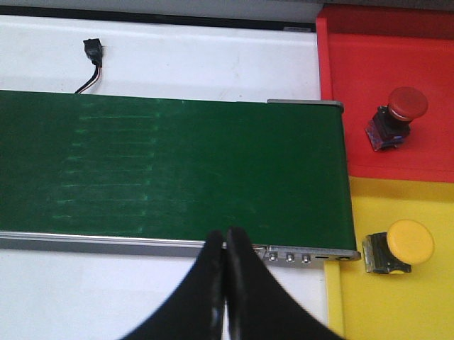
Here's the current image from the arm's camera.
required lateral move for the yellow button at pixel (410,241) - right
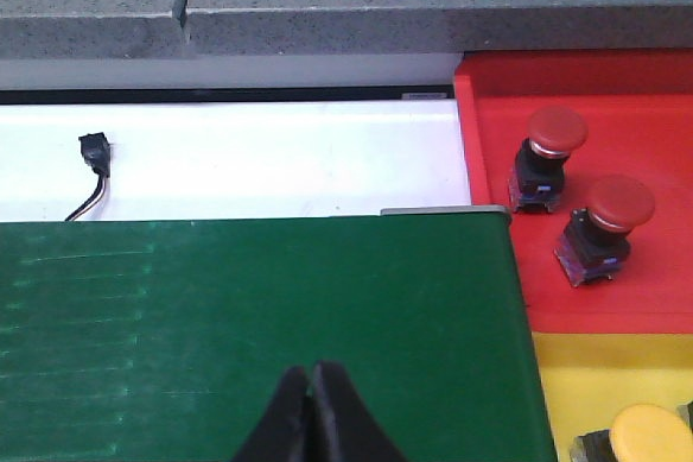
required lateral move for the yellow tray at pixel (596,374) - right
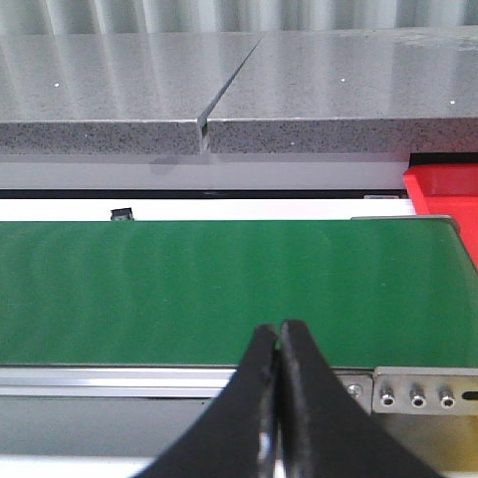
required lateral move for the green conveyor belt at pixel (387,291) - right
